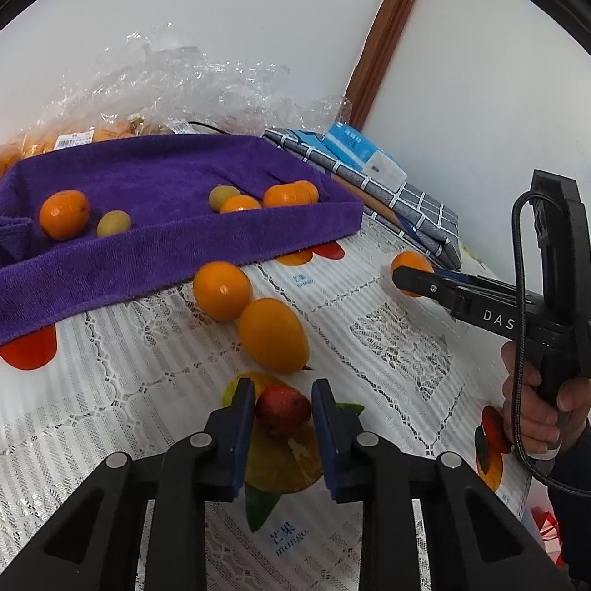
**Question:** Is the small red fruit at pixel (283,409) more than 1.6 in in width? Write 1 for yes and 0 for no.
**Answer:** 0

**Question:** Moving the small red fruit at pixel (283,409) toward the yellow-green fruit at pixel (117,222): up or down, as seen in the picture?
**Answer:** up

**Question:** In the wrist camera image, does the small red fruit at pixel (283,409) need to be moved right or left to be at the yellow-green fruit at pixel (117,222)?
**Answer:** left

